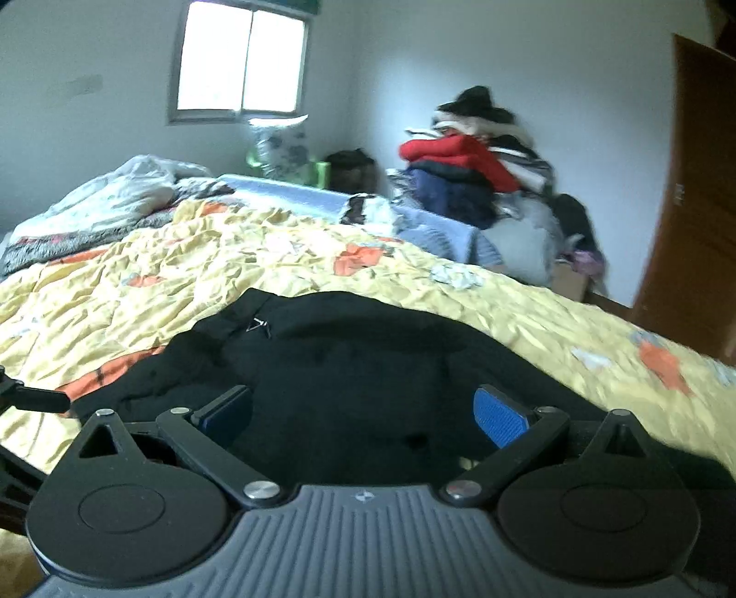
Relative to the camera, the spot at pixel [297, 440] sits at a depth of 10.0 inches.
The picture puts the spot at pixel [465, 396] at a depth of 12.2 inches.
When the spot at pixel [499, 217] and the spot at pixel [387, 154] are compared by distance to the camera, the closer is the spot at pixel [499, 217].
